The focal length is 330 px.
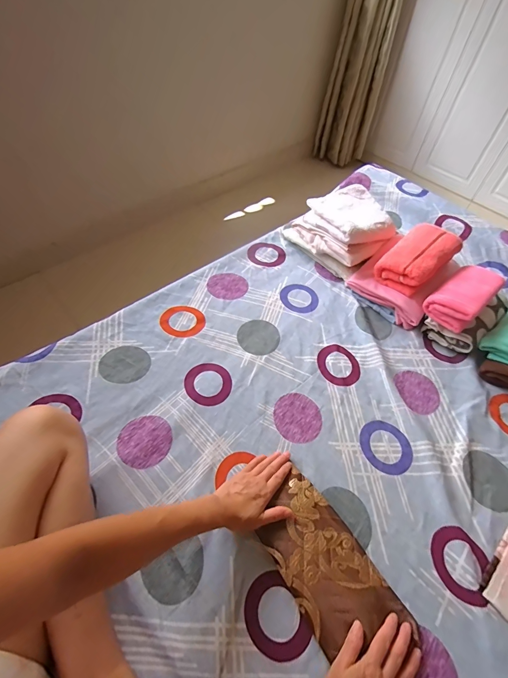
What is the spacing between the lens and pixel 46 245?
1.227 metres

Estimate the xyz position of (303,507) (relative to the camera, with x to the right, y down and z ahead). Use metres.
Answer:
(0.075, 0.258, 0.500)

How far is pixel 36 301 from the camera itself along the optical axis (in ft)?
4.624

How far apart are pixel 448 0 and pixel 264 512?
1.929 m

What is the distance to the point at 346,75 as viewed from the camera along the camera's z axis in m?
1.580

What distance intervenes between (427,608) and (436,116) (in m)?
1.862

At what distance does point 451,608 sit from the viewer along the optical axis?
1.494 ft

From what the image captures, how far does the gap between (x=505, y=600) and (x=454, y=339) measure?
1.448 feet

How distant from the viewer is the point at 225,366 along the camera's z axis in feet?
2.180

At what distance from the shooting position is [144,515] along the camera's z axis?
0.373m

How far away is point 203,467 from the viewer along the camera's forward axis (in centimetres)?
55.0

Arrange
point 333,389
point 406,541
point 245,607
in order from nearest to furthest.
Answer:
point 245,607, point 406,541, point 333,389

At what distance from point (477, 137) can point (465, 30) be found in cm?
39.5

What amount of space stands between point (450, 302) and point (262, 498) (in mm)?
518

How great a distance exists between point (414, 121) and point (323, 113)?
46.0 centimetres

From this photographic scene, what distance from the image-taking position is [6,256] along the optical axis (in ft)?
3.642

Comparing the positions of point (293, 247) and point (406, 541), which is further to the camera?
point (293, 247)

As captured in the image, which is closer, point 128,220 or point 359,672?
point 359,672

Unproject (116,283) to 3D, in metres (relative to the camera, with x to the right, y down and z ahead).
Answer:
(-0.707, -0.285, 1.674)

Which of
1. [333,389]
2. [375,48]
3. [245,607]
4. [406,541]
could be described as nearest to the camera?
[245,607]

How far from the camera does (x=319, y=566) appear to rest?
1.501 ft

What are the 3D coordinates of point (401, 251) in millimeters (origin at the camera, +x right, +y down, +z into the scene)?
(321, -189, 711)

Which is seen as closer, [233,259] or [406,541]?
[406,541]
